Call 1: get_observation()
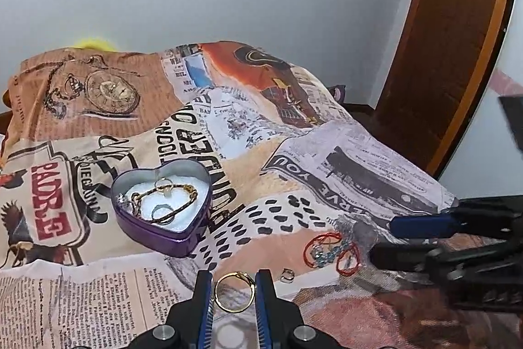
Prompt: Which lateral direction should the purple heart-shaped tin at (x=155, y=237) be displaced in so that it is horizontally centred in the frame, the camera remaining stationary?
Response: Right

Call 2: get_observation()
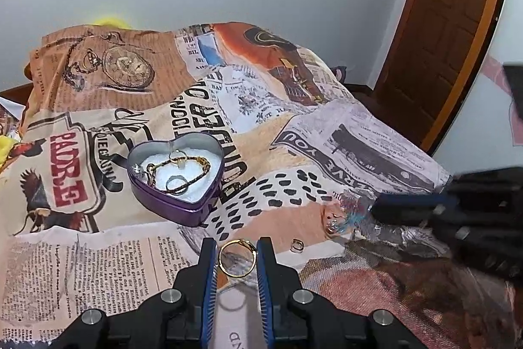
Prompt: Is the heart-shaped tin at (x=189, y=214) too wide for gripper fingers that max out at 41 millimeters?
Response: Yes

